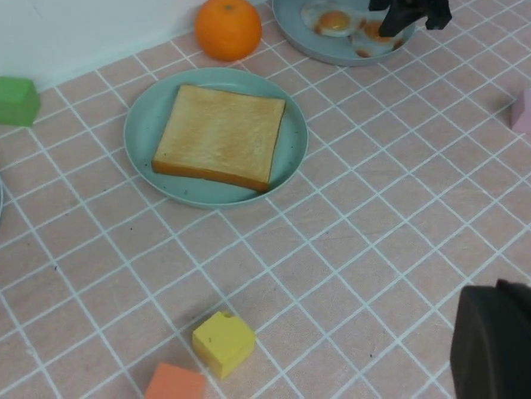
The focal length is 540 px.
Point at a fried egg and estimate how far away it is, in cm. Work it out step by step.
Location: (330, 18)
Endpoints: (300, 12), (360, 24)
Span in the image = sqrt((360 - 300)**2 + (24 - 12)**2) = 61 px
Real span ~ 8.5 cm
Depth = focal length * real span / span in the image = 540 * 8.5 / 61 = 75.2 cm
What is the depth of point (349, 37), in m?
0.73
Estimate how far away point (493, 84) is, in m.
0.72
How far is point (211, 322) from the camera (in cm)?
42.5
